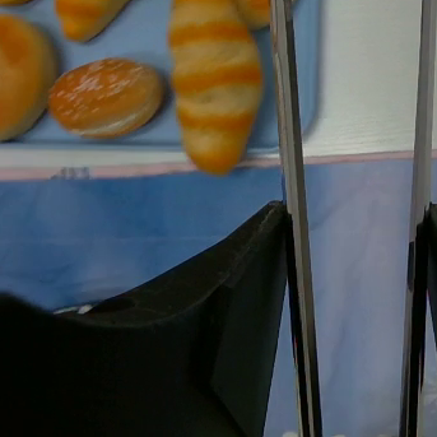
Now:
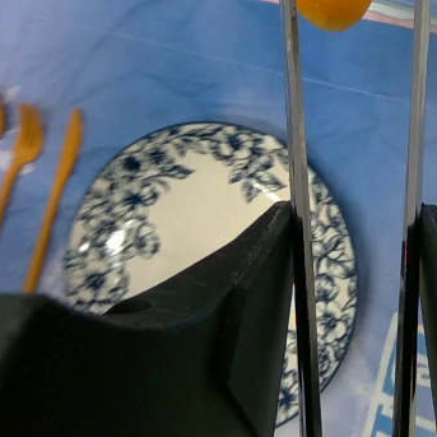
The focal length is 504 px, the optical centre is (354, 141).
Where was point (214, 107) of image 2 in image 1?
[74, 287]
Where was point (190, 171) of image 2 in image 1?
hidden
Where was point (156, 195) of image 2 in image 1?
hidden
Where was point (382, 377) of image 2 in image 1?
out of view
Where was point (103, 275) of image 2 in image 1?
out of view
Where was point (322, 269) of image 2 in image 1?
hidden
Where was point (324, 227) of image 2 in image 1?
hidden
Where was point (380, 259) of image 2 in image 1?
hidden
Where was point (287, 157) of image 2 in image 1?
hidden
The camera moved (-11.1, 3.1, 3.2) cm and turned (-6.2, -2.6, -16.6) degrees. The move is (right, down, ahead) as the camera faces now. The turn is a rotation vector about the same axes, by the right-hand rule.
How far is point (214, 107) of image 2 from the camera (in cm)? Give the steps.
In image 1: (74, 287)
Lens distortion: too large to triangulate
Depth ≈ 36.2 cm
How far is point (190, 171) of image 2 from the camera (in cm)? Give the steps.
In image 1: hidden, so can't triangulate
Depth ≈ 36.0 cm
